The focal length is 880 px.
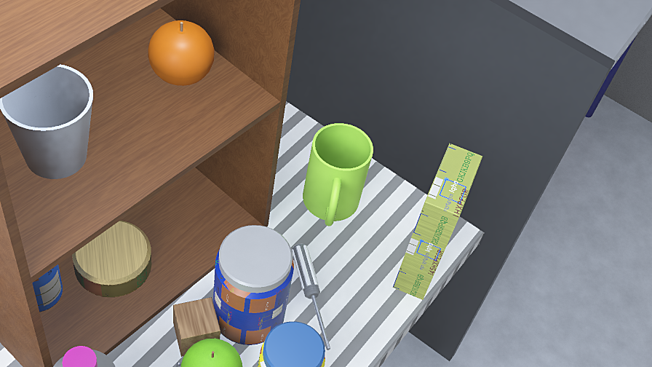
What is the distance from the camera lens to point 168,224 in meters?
1.043

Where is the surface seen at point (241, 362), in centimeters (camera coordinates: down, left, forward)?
(18.6, 8.8, 91.4)

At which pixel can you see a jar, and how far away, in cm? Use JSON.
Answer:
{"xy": [252, 283], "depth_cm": 87.4}

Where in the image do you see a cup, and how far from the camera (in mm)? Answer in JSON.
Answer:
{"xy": [51, 110], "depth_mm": 801}

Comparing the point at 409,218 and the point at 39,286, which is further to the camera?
the point at 409,218

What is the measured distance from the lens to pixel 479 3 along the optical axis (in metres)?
1.197

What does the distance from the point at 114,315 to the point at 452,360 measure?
3.244 ft

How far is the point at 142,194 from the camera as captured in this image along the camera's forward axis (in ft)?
2.612

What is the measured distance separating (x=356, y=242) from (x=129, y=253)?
0.897 ft

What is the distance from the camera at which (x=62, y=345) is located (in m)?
0.933

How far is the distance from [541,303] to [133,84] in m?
1.274

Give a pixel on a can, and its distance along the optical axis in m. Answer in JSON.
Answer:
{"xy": [114, 261], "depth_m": 0.963}

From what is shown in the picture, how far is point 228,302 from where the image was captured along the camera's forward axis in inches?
35.68

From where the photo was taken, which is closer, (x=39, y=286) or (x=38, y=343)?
(x=38, y=343)

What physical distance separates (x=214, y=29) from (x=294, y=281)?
31.1 cm

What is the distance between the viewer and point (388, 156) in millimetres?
1517

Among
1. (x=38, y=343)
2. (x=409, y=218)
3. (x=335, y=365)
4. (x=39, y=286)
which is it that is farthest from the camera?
(x=409, y=218)

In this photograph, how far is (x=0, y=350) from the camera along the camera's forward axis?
0.929 meters

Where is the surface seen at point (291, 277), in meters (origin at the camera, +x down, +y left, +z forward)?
(0.096, 0.036, 0.907)

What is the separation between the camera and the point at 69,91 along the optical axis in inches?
30.89

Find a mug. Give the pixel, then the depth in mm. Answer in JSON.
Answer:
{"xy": [334, 180], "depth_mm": 1016}
